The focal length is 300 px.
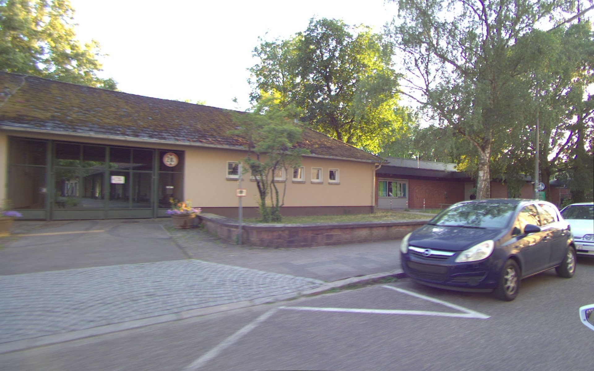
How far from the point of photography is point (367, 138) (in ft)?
90.0

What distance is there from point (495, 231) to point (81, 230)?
10.4 meters

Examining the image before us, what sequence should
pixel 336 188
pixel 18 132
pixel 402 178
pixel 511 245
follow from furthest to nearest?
pixel 402 178, pixel 336 188, pixel 18 132, pixel 511 245

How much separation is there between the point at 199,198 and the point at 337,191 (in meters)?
8.04

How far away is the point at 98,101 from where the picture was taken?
1395 centimetres

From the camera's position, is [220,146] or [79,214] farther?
[220,146]

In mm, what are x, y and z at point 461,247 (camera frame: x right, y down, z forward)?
(2361, 839, 4447)

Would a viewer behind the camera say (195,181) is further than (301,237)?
Yes

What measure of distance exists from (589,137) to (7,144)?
37.6 meters

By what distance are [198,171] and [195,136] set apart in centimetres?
154

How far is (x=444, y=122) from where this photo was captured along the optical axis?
1344cm

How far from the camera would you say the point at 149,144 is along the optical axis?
12.9 metres

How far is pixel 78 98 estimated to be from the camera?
13.7 meters

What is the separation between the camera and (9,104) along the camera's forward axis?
11.2 m

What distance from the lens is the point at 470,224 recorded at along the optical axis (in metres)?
5.06

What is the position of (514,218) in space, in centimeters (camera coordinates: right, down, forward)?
(350, 48, 495)

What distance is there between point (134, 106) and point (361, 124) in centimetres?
1824

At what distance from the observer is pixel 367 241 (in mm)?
8695

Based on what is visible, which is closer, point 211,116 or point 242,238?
point 242,238

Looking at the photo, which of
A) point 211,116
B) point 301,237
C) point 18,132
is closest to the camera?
point 301,237

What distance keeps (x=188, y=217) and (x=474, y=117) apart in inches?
414

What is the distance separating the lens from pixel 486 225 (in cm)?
494

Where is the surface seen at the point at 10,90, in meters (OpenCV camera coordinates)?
(-11.57, -3.74, 12.19)
